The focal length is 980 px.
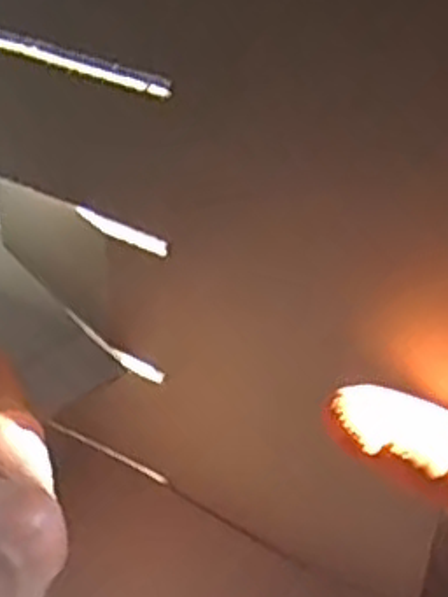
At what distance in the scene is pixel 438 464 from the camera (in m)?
0.24

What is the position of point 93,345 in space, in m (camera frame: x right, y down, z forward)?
(-0.045, 0.016, 0.340)

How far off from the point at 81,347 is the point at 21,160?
0.218 ft

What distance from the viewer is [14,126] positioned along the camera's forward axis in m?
0.31

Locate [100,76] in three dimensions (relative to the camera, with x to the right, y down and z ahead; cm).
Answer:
(-3.5, -6.1, 28.2)

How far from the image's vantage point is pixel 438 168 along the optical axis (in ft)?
0.77

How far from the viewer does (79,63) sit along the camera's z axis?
11.25 inches

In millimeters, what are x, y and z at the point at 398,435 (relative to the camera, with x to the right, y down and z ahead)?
(44, 35, 250)

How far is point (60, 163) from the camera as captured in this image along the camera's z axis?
30.7 centimetres

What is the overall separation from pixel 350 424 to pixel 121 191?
101 millimetres

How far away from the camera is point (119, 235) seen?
30.6cm

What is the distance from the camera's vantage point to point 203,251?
0.29 metres

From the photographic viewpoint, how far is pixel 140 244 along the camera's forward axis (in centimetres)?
30.2

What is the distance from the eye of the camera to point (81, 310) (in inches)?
13.65
